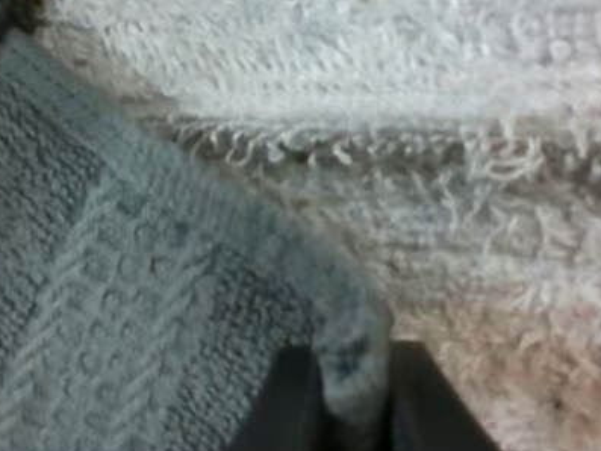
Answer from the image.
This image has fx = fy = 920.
Q: What's the depth of the spot at pixel (504, 304) in this frame? Use a full sentence.
A: Looking through the camera, the spot at pixel (504, 304) is about 12.5 cm away.
Q: Depth of the spot at pixel (200, 156) minus depth of the spot at pixel (497, 67)? Use a full sentence.
A: Measured from the camera, the spot at pixel (200, 156) sits behind the spot at pixel (497, 67) by 2.3 cm.
Q: Estimate the camera's range to the spot at pixel (341, 99). Use a full sentence.
A: The camera depth at the spot at pixel (341, 99) is 12.6 cm.
Q: Checking: how far is the spot at pixel (497, 67) from the spot at pixel (504, 304)? Use a full sentence.
A: The vector from the spot at pixel (497, 67) to the spot at pixel (504, 304) has a length of 3.2 cm.
Q: So how far away from us is the spot at pixel (70, 5) in this picture? Use a full sentence.
A: The range from the camera to the spot at pixel (70, 5) is 14.7 cm.
Q: Distance of the spot at pixel (17, 211) from the lens? Use a full sentence.
A: The photo places the spot at pixel (17, 211) at a depth of 14.7 cm.
Q: Tell me if the spot at pixel (183, 11) is nearer to the camera than 6 cm. Yes or no?
A: No
